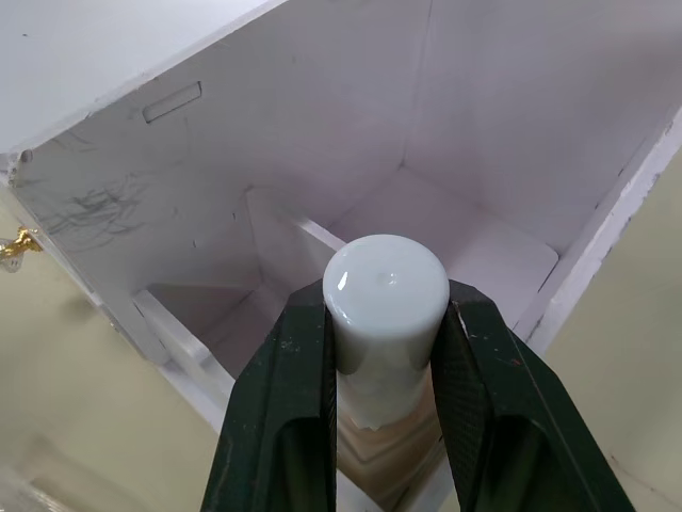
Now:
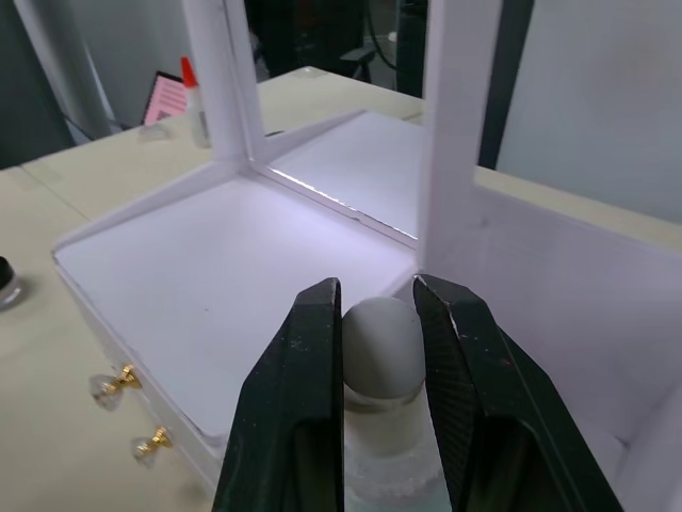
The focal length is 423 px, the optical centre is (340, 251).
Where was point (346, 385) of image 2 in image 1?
on the gripper
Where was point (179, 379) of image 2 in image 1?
out of view
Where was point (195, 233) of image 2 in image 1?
out of view
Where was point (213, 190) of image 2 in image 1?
out of view
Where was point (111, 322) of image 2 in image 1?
out of view
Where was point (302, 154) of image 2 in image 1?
out of view
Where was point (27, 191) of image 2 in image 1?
out of view
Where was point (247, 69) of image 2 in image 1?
out of view
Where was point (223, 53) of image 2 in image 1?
out of view
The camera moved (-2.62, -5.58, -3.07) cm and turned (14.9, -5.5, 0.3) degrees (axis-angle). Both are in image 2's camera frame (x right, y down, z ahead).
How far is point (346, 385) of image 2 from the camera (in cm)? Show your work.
Same point in image 1: it moves with the camera, so can't triangulate
Depth ≈ 8.1 cm
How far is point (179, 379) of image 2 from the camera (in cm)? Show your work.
Same point in image 1: out of view, so can't triangulate
Depth ≈ 15.1 cm
